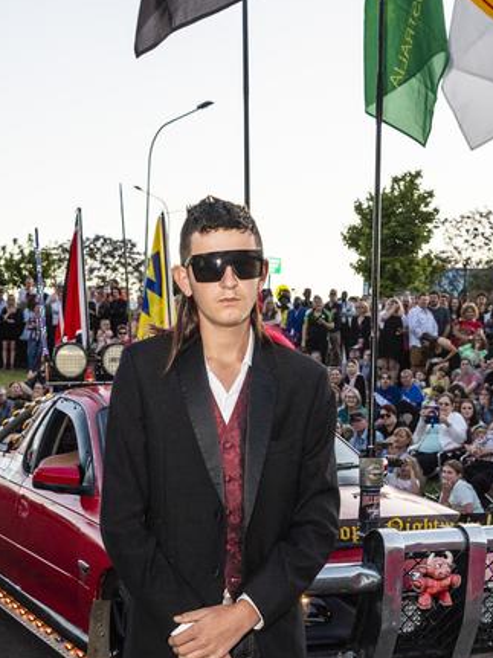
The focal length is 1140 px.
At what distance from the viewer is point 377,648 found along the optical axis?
15.3ft

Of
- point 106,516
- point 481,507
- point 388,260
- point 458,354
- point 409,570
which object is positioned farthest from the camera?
point 388,260

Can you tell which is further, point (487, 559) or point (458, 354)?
point (458, 354)

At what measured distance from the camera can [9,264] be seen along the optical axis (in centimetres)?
7630

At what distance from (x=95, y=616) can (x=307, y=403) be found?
3351 mm

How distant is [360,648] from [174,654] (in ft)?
7.23

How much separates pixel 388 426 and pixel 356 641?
385 inches

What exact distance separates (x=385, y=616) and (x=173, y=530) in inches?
84.6

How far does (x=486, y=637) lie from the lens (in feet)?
16.6

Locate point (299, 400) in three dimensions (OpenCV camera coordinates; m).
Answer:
(0.13, 0.18, 2.81)

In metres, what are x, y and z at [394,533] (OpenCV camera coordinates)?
(0.60, 0.84, 4.68)

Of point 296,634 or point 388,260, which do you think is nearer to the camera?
point 296,634

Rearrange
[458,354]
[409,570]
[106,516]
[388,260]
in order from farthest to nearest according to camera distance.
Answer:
1. [388,260]
2. [458,354]
3. [409,570]
4. [106,516]

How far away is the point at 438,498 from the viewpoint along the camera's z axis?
1219 centimetres

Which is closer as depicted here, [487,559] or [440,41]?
[487,559]

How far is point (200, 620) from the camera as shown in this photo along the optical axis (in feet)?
8.58

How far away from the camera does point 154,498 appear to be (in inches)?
108

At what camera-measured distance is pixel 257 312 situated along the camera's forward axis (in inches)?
116

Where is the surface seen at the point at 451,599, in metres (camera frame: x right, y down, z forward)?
(0.85, 1.13, 4.80)

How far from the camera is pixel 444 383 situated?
52.5 ft

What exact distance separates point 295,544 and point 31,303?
2601 centimetres

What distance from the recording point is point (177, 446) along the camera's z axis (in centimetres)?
272

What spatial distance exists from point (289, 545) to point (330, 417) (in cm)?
34
